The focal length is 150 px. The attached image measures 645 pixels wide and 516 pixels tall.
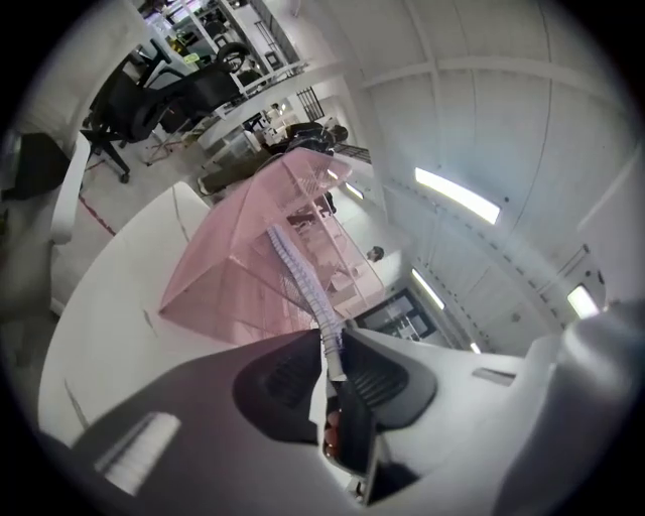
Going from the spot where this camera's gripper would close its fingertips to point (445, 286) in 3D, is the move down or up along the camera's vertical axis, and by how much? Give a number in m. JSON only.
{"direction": "down", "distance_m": 0.648}

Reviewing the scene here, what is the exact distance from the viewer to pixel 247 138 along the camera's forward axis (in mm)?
1574

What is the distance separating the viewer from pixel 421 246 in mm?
3300

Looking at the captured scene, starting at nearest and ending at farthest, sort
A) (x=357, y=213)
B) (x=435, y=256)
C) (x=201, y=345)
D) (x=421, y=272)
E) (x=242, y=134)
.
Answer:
(x=201, y=345) → (x=242, y=134) → (x=435, y=256) → (x=421, y=272) → (x=357, y=213)

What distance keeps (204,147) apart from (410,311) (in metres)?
6.61

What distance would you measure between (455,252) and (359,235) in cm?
236.9

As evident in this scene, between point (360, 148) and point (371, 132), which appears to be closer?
point (371, 132)

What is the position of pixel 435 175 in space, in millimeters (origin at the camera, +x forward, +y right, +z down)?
(1425, 1288, -950)

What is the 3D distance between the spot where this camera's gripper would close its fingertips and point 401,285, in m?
5.36

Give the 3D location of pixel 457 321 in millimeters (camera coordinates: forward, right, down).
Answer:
(2961, 3316, 1643)

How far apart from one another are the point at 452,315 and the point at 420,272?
141.7 cm

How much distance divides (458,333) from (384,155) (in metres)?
4.52

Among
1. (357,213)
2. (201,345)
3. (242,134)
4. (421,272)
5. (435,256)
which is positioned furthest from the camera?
(357,213)

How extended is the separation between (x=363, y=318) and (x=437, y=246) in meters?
3.49

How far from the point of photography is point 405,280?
4610mm

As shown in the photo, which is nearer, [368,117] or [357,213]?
[368,117]

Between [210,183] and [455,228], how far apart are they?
3257 millimetres

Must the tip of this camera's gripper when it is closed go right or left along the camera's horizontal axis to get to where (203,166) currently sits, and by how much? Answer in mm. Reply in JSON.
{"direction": "left", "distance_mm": 1691}

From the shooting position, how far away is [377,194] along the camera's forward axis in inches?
150.34

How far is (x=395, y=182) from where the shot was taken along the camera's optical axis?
2.91 m

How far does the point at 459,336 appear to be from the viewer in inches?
111.93

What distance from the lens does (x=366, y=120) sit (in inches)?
85.93

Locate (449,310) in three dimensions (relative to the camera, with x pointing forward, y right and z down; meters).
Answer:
(3.021, 3.061, 1.329)

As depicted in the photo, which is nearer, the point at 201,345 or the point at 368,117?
the point at 201,345

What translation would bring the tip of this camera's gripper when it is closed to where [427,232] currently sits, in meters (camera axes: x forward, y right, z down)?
(2.700, 2.122, -0.570)

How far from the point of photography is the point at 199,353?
6.33 inches

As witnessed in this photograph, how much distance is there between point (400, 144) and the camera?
211.6cm
